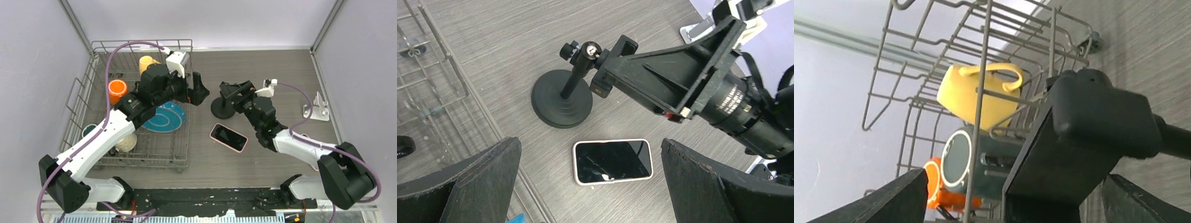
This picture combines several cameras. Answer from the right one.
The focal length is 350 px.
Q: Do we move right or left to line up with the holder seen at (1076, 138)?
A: Right.
